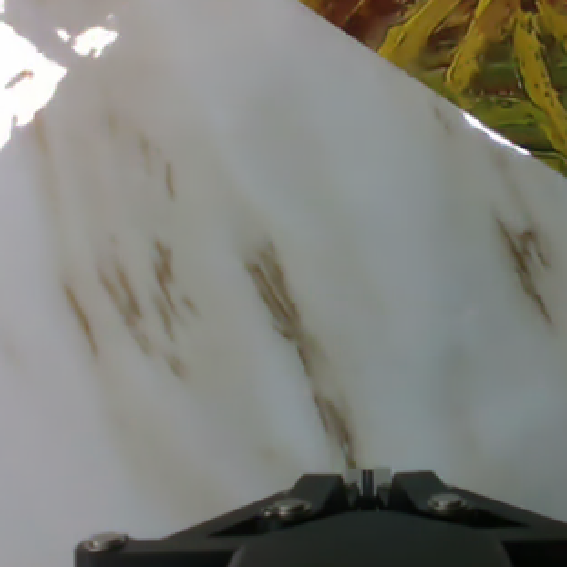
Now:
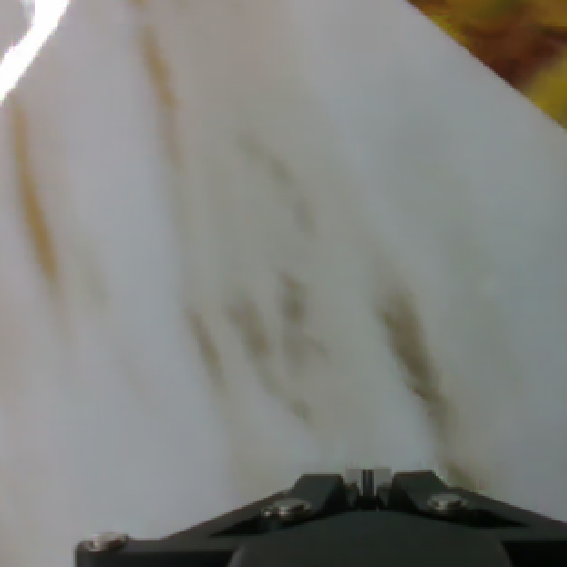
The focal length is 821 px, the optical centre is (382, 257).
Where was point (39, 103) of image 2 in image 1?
out of view
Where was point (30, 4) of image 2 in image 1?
out of view
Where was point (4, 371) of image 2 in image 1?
out of view
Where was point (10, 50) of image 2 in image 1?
out of view
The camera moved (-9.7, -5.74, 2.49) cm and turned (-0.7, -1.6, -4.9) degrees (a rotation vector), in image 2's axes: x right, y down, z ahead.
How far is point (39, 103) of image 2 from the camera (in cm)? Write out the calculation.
Same point in image 1: out of view, so can't triangulate
Depth: about 31.3 cm
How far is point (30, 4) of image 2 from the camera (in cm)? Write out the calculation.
Same point in image 1: out of view, so can't triangulate
Depth: about 31.4 cm
